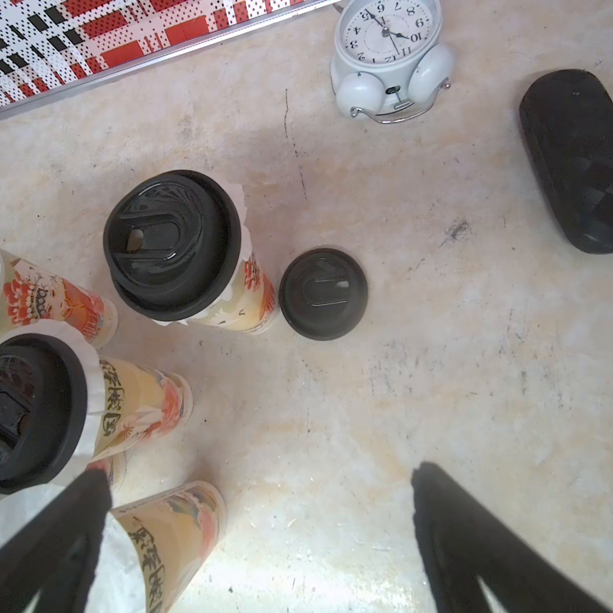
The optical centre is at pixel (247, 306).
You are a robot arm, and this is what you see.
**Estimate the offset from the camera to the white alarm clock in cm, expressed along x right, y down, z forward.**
13.3, -21.9, 33.8

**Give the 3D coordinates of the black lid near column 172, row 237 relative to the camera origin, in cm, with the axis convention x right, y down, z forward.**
-5.0, -3.6, 20.6

